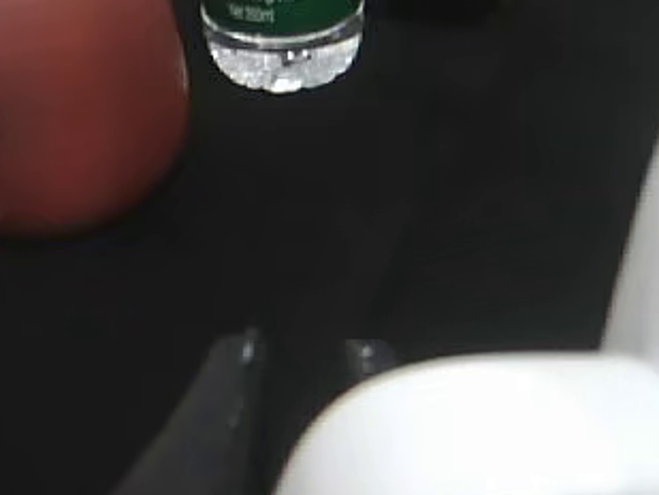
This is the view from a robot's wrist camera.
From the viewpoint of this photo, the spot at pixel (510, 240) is 30.3 cm away.
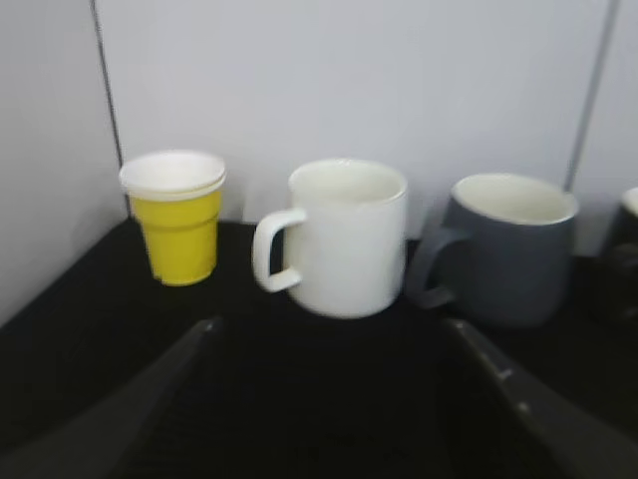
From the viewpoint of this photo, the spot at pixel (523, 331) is 31.2 cm away.
